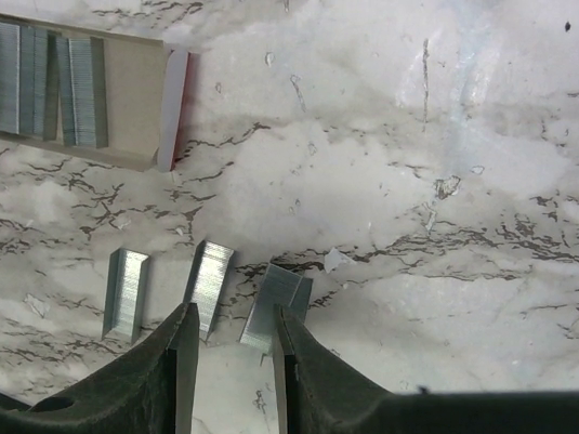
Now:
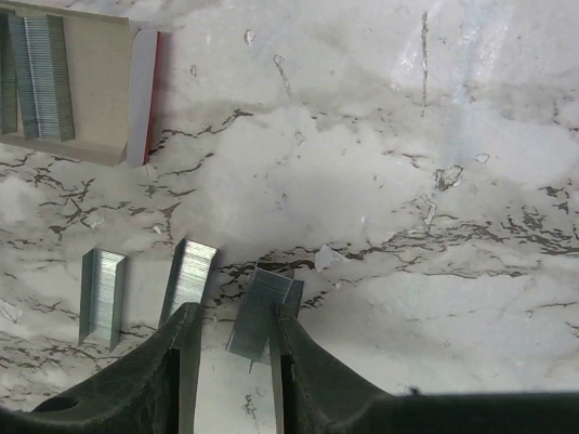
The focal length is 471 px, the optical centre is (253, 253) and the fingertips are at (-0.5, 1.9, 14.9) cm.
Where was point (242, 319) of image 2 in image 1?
[254, 317]
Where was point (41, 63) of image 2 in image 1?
[82, 78]
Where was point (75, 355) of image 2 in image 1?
[97, 349]
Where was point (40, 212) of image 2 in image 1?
[72, 214]
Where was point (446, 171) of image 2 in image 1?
[445, 181]
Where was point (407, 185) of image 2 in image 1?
[410, 194]
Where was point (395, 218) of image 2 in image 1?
[398, 223]
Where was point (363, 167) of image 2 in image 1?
[369, 176]
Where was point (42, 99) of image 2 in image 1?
[81, 110]
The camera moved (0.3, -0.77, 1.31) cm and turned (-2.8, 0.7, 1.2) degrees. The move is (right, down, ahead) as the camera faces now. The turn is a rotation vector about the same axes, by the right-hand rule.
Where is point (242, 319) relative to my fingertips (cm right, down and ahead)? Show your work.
Same point in image 1: (254, 317)
Lens distortion: small
Without the rotation = (254, 317) rotated by (2.8, -0.7, -1.2) degrees = (249, 294)
Disparity in y = 294 - 319 = -25 px
Pixels from centre = 294 - 253 = 41 px
Depth = (focal length * move down - pixels from centre * move ahead) / disparity = (471 * (-0.77) - 41 * 1.31) / (-25) = (-362.67 - 53.71) / (-25) = -416.38 / (-25) = 16.7 cm
Right of the camera = (x - centre x) * depth / focal length = (242 - 253) * 16.7 / 471 = -0.4 cm
Down from the camera = (y - centre y) * depth / focal length = (319 - 253) * 16.7 / 471 = 2.3 cm
Offset = (right, down, depth) - fingertips = (-0.4, 2.3, 16.7) - (-0.5, 1.9, 14.9) = (0.1, 0.4, 1.8) cm
Would the fingertips close on that exact spot? maybe
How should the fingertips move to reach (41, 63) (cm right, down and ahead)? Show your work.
Same point in image 1: (82, 78)
Lens distortion: small
Without the rotation = (82, 78) rotated by (2.8, -0.7, -1.2) degrees = (68, 54)
Disparity in x = 68 - 41 = 27 px
Pixels from centre = 68 - 253 = -185 px
Depth = (focal length * move right - pixels from centre * move ahead) / disparity = (471 * 0.3 - (-185) * 1.31) / 27 = (141.3 - (-242.35)) / 27 = 383.65 / 27 = 14.2 cm
Right of the camera = (x - centre x) * depth / focal length = (41 - 253) * 14.2 / 471 = -6.4 cm
Down from the camera = (y - centre y) * depth / focal length = (63 - 253) * 14.2 / 471 = -5.7 cm
Offset = (right, down, depth) - fingertips = (-6.4, -5.7, 14.2) - (-0.5, 1.9, 14.9) = (-5.9, -7.6, -0.7) cm
Would the fingertips close on that exact spot? no
